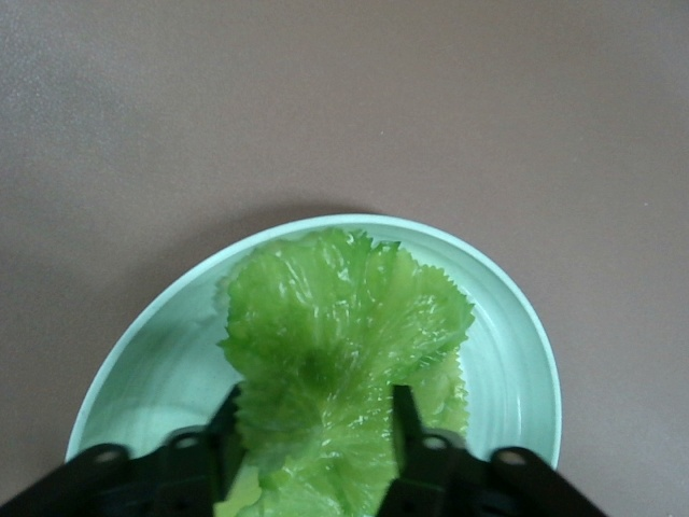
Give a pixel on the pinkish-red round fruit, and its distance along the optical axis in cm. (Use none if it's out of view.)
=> none
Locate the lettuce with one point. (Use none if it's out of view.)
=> column 335, row 345
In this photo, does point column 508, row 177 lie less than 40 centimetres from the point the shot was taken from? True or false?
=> True
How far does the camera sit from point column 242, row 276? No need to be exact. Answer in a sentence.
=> That's 15 centimetres.
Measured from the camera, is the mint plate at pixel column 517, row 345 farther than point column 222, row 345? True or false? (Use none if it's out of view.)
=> True
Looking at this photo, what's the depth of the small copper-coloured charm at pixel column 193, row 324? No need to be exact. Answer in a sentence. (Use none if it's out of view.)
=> none
